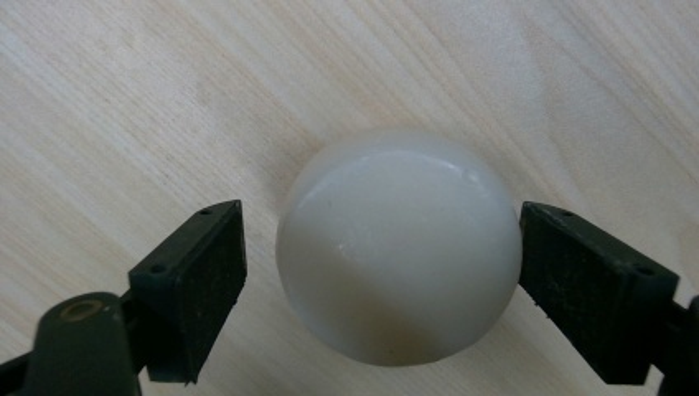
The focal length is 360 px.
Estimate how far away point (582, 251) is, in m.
0.072
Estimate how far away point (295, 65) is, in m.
0.118
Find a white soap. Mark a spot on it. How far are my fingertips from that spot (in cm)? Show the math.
Where the fingertips would meet: at (377, 218), depth ≈ 11.2 cm
White soap: at (399, 238), depth ≈ 7.8 cm
Forward = object depth − fingertip depth = 7.8 − 11.2 = -3.4 cm
Right of the fingertips ≈ 0.2 cm
Down from the fingertips ≈ 0.2 cm
Total distance = √(forward² + right² + down²) = √((-3.4)² + 0.2² + 0.2²) = 3.4 cm
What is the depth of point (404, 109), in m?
0.120
